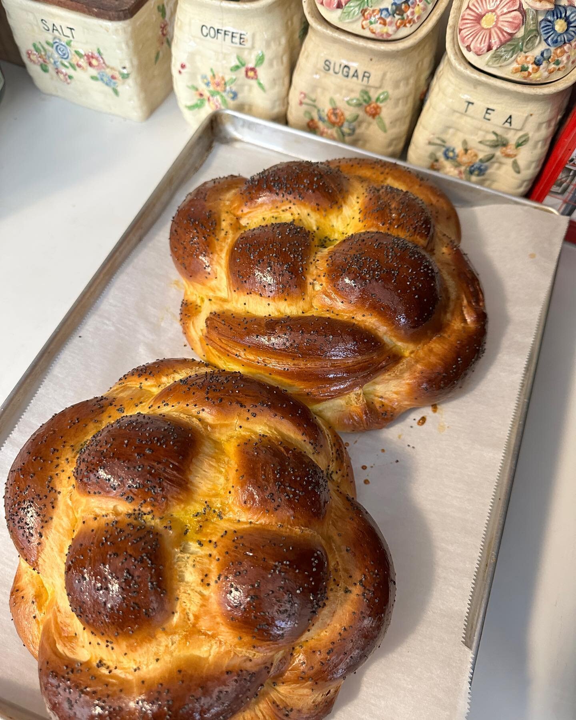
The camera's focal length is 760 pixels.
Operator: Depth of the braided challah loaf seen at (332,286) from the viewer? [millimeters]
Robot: About 541 millimeters from the camera.
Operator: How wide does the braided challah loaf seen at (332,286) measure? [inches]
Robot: Just about 9.6 inches.
